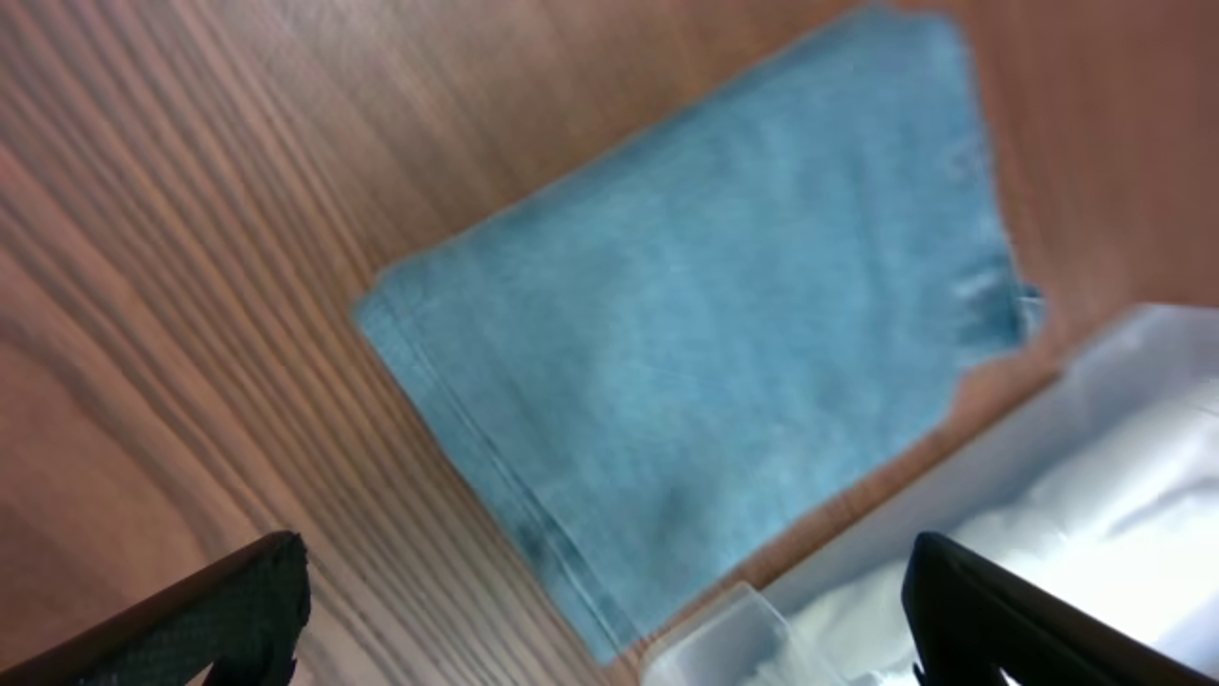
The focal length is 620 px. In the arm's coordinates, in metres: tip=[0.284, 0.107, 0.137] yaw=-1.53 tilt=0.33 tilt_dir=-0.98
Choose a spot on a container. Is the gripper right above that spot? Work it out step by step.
Container: pixel (1153, 355)
Going straight down, the gripper lands at: (510, 356)
Gap right in the image ≈ 0.358 m
Gap up in the image ≈ -0.038 m
Image right, in the arm's axes = (cos(yaw), sin(yaw)) = (cos(-1.53), sin(-1.53)) = (0.041, -0.999)
Image up, in the arm's axes = (-sin(yaw), cos(yaw)) = (0.999, 0.041)
Move = gap right × image right + gap up × image up = 0.358 × (0.041, -0.999) + (-0.038) × (0.999, 0.041) = (-0.023, -0.359) m
Goal = tip + move = (0.284, 0.107) + (-0.023, -0.359) = (0.261, -0.252) m
Length of the move = √((-0.023)² + (-0.359)²) = 0.360 m
Lined up (within 0.02 m)? 0.360 ≥ 0.02, so no
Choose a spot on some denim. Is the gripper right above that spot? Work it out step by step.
Denim: pixel (692, 336)
Going straight down, the gripper lands at: (510, 356)
Gap right in the image ≈ 0.061 m
Gap up in the image ≈ 0.004 m
Image right, in the arm's axes = (cos(yaw), sin(yaw)) = (cos(-1.53), sin(-1.53)) = (0.041, -0.999)
Image up, in the arm's axes = (-sin(yaw), cos(yaw)) = (0.999, 0.041)
Move = gap right × image right + gap up × image up = 0.061 × (0.041, -0.999) + 0.004 × (0.999, 0.041) = (0.006, -0.061) m
Goal = tip + move = (0.284, 0.107) + (0.006, -0.061) = (0.290, 0.046) m
Length of the move = √(0.006² + (-0.061)²) = 0.061 m
Lined up (within 0.02 m)? 0.061 ≥ 0.02, so no
